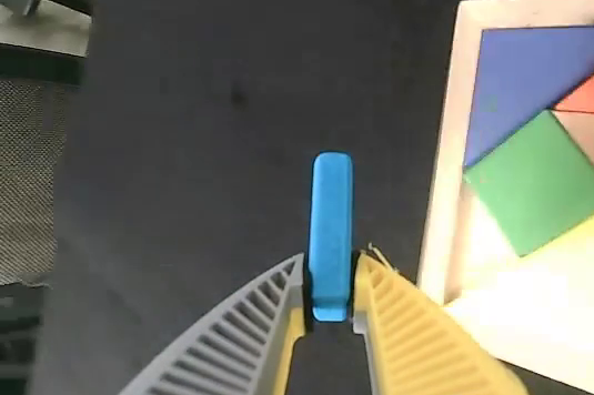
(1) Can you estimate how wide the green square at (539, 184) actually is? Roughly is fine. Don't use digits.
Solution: four centimetres
